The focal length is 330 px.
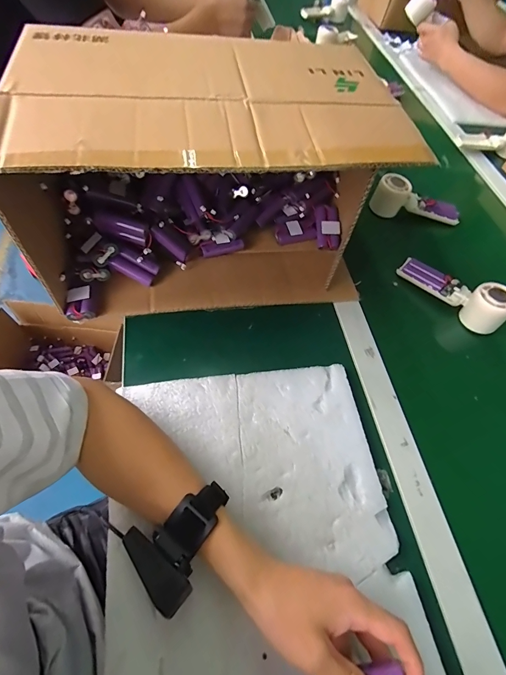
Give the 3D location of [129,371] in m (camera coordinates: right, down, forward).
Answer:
(-0.151, 0.041, 0.399)

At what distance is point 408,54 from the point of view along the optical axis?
1.014 metres

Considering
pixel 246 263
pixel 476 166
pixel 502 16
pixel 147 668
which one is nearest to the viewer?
pixel 147 668

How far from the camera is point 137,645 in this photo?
27.0 cm

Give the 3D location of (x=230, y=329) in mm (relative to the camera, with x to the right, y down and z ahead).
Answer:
(-31, -11, 446)

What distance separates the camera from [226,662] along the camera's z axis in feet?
0.883

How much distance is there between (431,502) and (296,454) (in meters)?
0.158

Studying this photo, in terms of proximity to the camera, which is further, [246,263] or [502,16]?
[502,16]

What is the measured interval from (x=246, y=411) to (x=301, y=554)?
151 mm

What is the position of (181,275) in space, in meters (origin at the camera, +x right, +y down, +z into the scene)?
(-0.103, -0.091, 0.473)

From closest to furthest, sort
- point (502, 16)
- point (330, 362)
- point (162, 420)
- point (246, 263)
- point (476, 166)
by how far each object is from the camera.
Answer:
point (162, 420) < point (330, 362) < point (246, 263) < point (476, 166) < point (502, 16)

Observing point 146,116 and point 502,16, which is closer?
point 146,116

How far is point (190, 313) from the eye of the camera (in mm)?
450

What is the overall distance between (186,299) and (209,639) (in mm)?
362

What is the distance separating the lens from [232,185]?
0.513m

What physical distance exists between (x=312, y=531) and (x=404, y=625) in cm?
10.5

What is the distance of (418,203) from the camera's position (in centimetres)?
59.4

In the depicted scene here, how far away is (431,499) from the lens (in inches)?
14.25

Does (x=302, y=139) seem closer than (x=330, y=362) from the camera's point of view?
Yes

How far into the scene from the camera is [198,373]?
402 millimetres

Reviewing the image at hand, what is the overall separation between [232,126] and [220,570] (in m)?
0.393

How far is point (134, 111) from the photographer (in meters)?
0.306

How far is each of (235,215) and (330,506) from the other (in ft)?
1.335
